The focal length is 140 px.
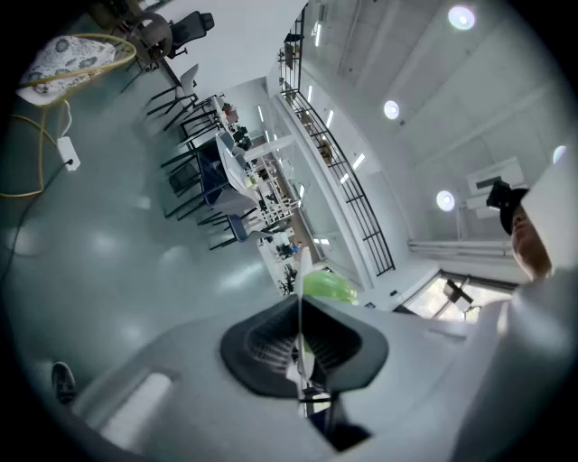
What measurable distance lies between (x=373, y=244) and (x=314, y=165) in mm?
3235

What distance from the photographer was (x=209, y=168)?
144.5 cm

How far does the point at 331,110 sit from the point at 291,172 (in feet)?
15.096

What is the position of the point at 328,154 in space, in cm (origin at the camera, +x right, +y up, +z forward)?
(118.5, 273.8, 456.0)

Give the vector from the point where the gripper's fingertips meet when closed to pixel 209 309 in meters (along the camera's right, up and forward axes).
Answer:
(-0.896, -0.776, 1.024)

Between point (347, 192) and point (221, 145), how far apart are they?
4.013 metres

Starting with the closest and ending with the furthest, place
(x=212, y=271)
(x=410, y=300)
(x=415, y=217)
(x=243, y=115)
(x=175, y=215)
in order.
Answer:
(x=175, y=215) → (x=212, y=271) → (x=410, y=300) → (x=415, y=217) → (x=243, y=115)

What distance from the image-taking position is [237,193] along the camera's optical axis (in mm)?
1185

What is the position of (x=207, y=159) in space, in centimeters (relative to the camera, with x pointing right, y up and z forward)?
(-114.5, 90.7, 146.4)

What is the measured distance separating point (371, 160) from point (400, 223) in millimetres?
2737

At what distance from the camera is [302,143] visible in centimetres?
416.9

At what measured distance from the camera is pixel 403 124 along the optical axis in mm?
3259

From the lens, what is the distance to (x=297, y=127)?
418.9cm

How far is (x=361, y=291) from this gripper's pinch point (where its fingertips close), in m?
4.771

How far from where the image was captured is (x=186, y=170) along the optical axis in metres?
1.217

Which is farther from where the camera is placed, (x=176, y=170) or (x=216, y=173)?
(x=216, y=173)

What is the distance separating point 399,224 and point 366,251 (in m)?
1.910

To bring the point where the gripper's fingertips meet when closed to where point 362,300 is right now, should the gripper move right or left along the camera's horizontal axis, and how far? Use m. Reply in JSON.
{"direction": "right", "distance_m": 1.915}

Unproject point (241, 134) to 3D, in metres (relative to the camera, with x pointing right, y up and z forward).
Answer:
(-2.051, 3.572, 4.337)

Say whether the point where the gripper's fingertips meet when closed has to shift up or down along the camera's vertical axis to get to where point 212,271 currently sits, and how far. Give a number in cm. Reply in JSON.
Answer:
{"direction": "down", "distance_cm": 46.9}

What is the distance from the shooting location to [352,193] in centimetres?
427.1

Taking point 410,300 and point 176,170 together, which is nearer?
point 176,170

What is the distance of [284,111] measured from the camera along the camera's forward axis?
431.5 cm

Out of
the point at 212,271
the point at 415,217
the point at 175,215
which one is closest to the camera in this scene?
the point at 175,215

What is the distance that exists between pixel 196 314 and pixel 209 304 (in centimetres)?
22.4

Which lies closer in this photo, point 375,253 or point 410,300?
point 410,300

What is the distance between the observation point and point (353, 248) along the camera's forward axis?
392.2 centimetres
